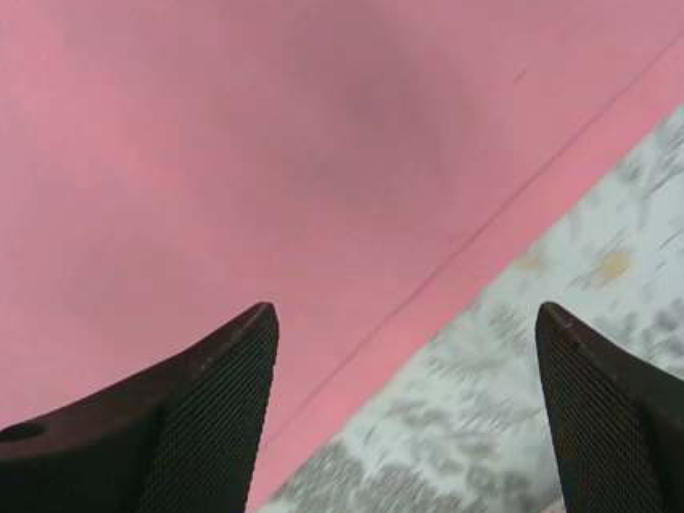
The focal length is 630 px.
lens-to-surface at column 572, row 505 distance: 4.5 inches
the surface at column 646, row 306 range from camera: 11.9 inches
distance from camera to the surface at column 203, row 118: 11.1 inches
